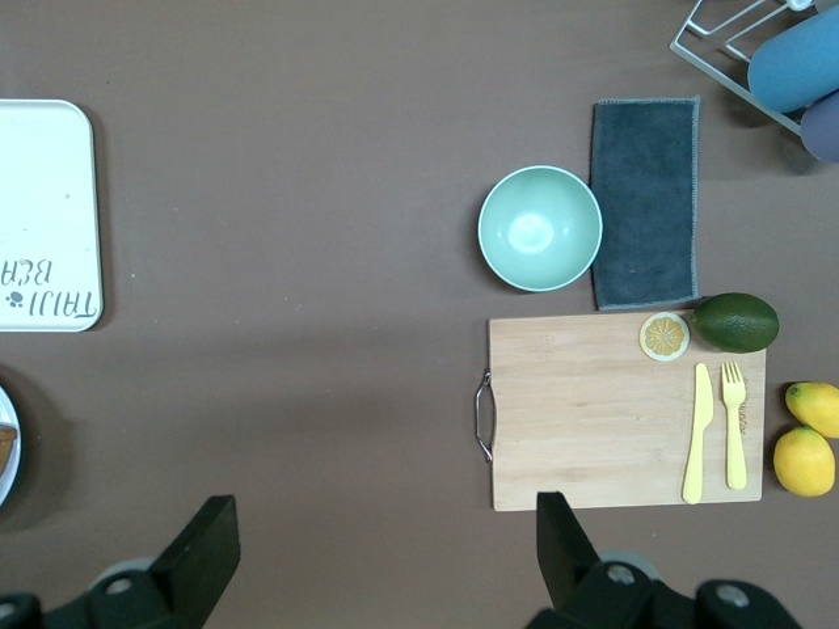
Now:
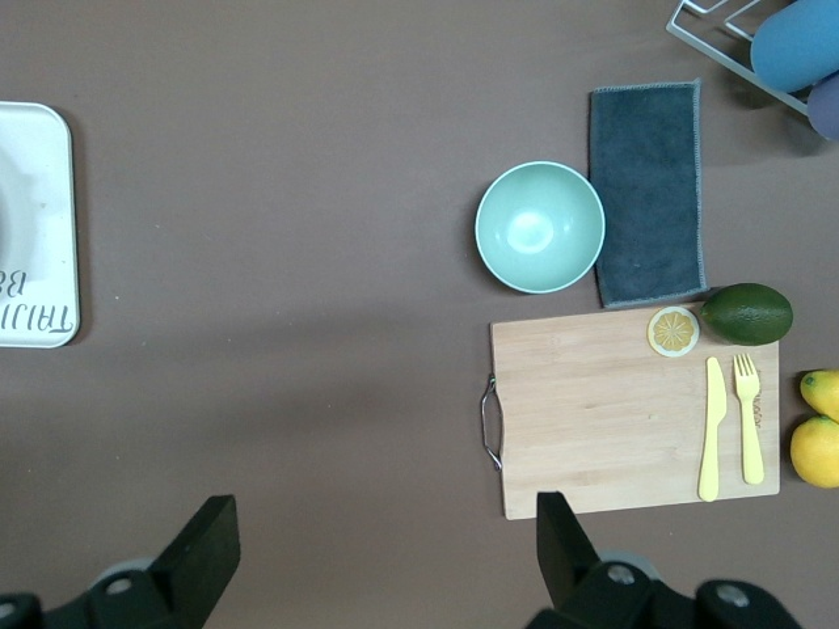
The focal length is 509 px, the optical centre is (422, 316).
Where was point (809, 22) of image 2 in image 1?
[802, 48]
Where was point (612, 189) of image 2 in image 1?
[612, 196]
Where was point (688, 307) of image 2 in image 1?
[680, 313]
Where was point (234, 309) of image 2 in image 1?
[243, 292]
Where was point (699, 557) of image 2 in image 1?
[680, 559]
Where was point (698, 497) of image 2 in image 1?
[681, 499]
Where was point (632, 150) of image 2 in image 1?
[632, 160]
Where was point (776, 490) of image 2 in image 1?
[758, 496]
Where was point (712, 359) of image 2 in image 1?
[701, 365]
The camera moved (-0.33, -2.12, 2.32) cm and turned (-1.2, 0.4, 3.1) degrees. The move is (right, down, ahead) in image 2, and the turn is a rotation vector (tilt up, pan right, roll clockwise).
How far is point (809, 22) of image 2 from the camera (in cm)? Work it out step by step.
Same point in image 1: (802, 48)
Lens distortion: small
Without the rotation = (802, 48) rotated by (1.2, -0.4, -3.1) degrees = (786, 15)
Parallax in x = 786 - 809 = -23 px
Pixels from centre = 786 - 422 = 364 px
Depth = (focal length * move right - pixels from centre * move ahead) / parallax = (509 * (-0.33) - 364 * 2.32) / (-23) = (-167.97 - 844.48) / (-23) = -1012.45 / (-23) = 44.0 cm
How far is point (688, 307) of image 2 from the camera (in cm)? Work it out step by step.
Same point in image 1: (680, 313)
Lens distortion: small
Without the rotation = (680, 313) rotated by (1.2, -0.4, -3.1) degrees = (675, 289)
Parallax in y = 289 - 307 = -18 px
Pixels from centre = 289 - 316 = -27 px
Depth = (focal length * move down - pixels from centre * move ahead) / parallax = (509 * (-2.12) - (-27) * 2.32) / (-18) = (-1079.08 - (-62.64)) / (-18) = -1016.44 / (-18) = 56.5 cm
